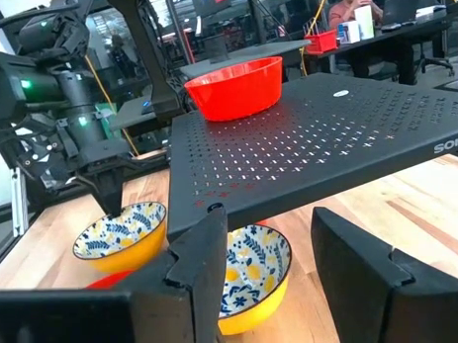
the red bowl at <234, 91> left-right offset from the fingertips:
left: 1.5 cm
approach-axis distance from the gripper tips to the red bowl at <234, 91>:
25.6 cm
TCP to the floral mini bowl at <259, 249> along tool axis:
18.4 cm
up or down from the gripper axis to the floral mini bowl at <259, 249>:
down
